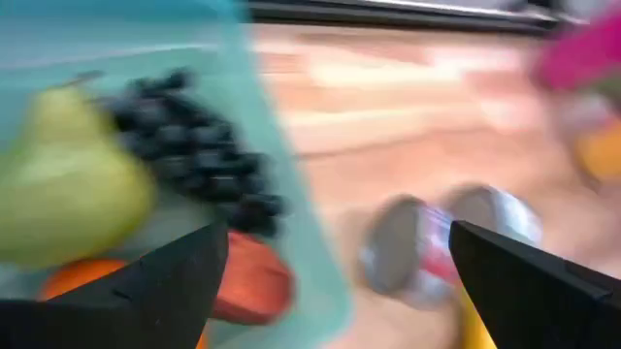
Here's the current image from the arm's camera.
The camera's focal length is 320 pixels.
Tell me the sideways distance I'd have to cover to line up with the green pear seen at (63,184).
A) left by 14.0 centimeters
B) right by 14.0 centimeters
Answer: A) left by 14.0 centimeters
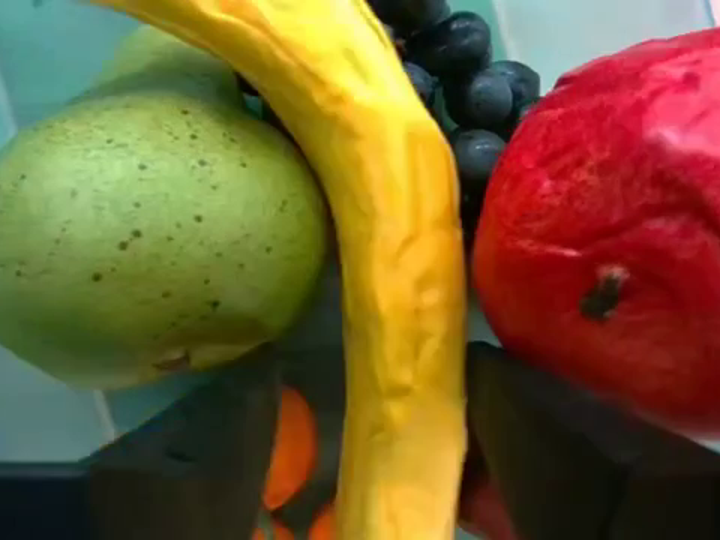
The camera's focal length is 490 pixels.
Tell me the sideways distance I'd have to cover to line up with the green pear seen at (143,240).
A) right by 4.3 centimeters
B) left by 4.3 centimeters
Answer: B) left by 4.3 centimeters
